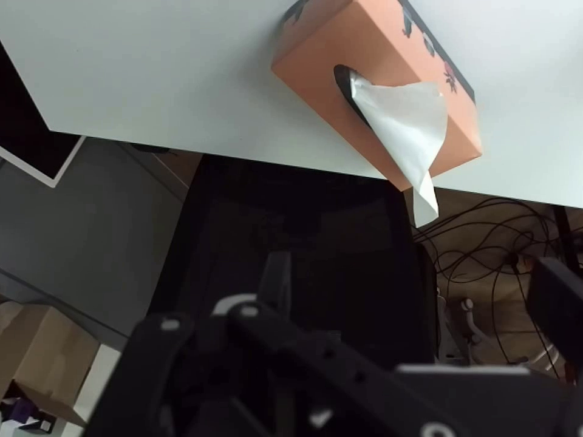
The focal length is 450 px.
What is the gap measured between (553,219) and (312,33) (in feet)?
5.563

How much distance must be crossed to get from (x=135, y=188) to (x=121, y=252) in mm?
261

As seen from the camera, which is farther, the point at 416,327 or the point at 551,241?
the point at 551,241

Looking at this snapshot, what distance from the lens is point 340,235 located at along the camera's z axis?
88.4 centimetres

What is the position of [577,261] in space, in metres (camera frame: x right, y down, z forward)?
(1.041, 0.159, 1.546)

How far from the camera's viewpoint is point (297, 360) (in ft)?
0.293

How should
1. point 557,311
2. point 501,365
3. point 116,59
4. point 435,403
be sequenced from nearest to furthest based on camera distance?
1. point 435,403
2. point 557,311
3. point 116,59
4. point 501,365

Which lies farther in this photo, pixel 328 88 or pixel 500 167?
pixel 500 167

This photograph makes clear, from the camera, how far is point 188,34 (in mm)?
581

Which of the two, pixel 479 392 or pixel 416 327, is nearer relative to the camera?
pixel 479 392

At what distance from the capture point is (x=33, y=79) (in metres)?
0.692

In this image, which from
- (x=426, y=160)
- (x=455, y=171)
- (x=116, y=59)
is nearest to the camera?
(x=426, y=160)

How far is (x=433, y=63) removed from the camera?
473 mm

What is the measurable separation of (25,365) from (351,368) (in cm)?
134.8

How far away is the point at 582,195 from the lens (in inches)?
27.83

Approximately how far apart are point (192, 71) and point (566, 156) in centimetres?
56.3

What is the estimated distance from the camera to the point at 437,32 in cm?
51.8

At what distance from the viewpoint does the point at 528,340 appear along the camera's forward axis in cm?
254.2

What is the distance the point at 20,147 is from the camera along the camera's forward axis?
1203 mm

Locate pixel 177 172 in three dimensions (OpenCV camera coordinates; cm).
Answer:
(-47.7, -19.6, 192.9)

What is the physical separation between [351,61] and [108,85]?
0.409 meters

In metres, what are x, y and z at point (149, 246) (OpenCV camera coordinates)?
(-0.534, 0.105, 1.740)

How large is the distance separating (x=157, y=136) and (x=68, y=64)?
6.25 inches
